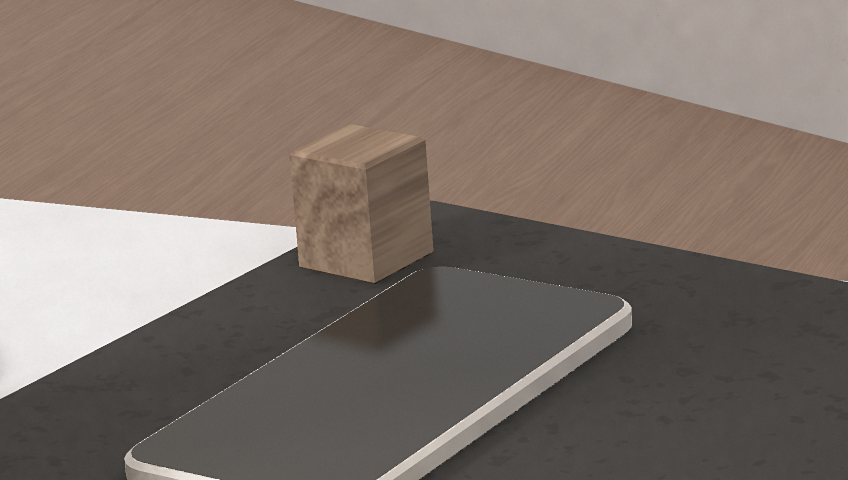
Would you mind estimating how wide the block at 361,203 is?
approximately 42 mm

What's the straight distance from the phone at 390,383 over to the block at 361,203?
approximately 99 mm

